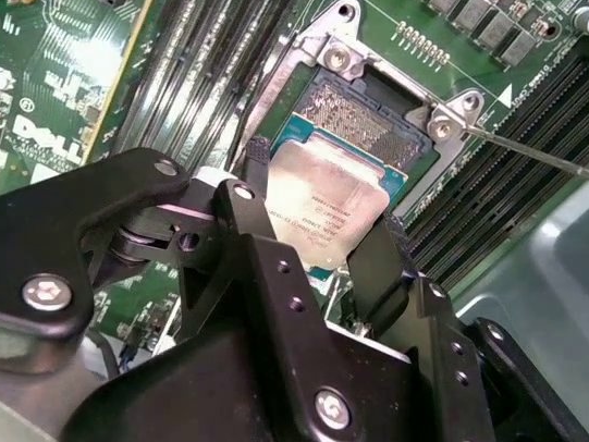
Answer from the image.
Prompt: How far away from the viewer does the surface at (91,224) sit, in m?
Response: 0.078

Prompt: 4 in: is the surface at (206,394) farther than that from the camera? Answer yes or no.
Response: No

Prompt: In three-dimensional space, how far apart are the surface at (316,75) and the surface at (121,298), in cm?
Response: 14.1

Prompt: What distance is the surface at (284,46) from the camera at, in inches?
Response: 5.8

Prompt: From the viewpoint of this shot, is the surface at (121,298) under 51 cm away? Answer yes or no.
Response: Yes

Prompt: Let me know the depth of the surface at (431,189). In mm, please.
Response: 177

